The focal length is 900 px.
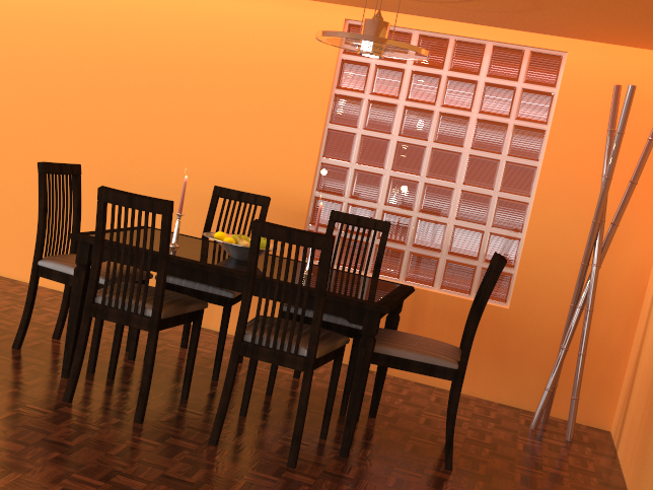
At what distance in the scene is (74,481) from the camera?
2.55 metres

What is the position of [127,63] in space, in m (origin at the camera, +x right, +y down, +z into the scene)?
(-1.08, -0.98, 4.82)

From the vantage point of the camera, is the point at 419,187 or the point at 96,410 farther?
the point at 419,187

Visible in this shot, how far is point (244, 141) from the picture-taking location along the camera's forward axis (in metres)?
4.70

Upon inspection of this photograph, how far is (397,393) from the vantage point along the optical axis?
4.29 meters

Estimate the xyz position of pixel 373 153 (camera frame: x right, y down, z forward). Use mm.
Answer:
(235, -460, 4573)

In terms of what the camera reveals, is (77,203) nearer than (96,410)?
No

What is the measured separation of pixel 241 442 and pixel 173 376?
0.74 m

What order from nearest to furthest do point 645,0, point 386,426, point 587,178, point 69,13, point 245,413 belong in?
1. point 645,0
2. point 245,413
3. point 386,426
4. point 587,178
5. point 69,13

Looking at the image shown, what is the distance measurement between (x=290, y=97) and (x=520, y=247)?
4.51 ft

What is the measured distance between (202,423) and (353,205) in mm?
1690

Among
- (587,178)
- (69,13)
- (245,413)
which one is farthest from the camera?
(69,13)

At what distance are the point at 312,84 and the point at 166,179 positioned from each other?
0.94 meters

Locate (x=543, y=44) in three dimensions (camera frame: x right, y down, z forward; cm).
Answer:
(102, -95, 434)

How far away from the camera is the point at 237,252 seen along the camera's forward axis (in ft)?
11.5

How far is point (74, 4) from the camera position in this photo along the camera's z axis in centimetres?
487

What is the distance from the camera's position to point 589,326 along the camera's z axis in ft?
13.3

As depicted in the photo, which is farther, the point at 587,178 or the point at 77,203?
the point at 587,178

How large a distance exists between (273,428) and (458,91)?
198cm

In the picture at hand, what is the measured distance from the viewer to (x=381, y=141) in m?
4.56

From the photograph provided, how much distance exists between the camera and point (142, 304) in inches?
124

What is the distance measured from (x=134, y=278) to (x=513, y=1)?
1.69 m

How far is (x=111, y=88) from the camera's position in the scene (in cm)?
485
